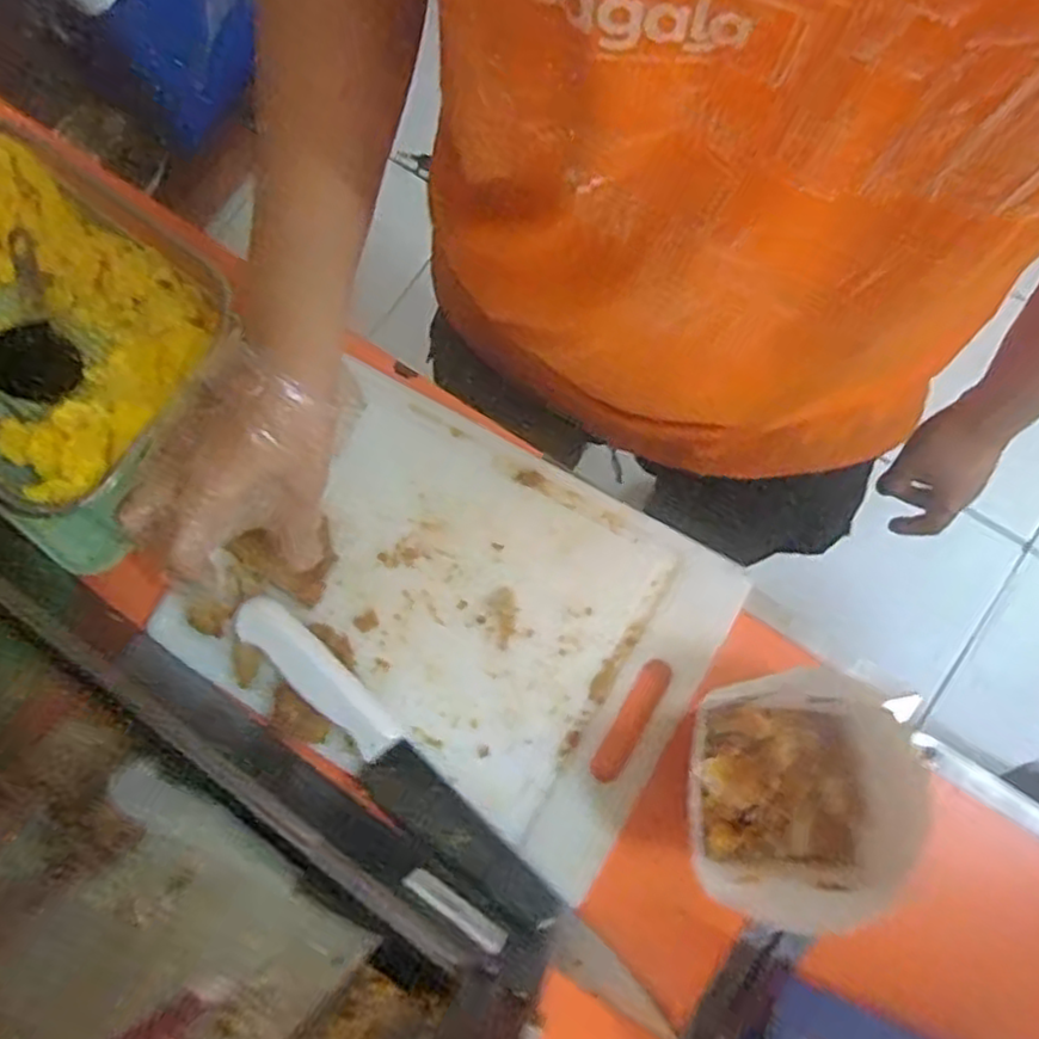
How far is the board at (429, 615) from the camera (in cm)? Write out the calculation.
Edges: (163, 599), (604, 865)
True span: about 35.0 cm
Apparent span = sqrt((604 - 163)^2 + (865 - 599)^2) = 515 px
Focal length: about 790 px
Distance from the camera = focal length * true span / apparent span = 790 * 35.0 / 515 = 53.7 cm
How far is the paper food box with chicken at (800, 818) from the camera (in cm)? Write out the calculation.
Edges: (809, 666), (809, 937)
True span: about 16.5 cm
Apparent span = 937 - 666 = 271 px
Distance from the camera = focal length * true span / apparent span = 790 * 16.5 / 271 = 48.1 cm
